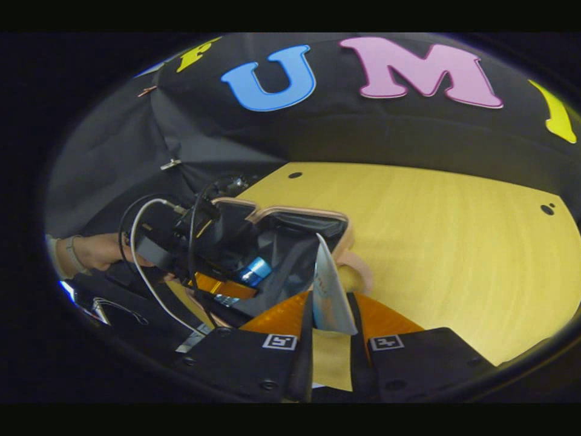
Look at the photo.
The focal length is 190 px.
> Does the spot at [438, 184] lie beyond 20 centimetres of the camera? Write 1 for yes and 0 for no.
1
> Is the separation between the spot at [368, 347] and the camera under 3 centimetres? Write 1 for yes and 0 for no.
0
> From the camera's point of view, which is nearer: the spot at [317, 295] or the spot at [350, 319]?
the spot at [350, 319]
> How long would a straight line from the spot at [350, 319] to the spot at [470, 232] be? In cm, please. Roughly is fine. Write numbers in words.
thirty-nine centimetres
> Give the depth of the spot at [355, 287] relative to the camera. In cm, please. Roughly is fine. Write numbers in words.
twenty-five centimetres
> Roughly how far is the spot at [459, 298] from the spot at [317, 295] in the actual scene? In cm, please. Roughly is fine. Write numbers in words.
twenty-seven centimetres
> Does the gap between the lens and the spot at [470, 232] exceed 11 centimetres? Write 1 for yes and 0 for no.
1
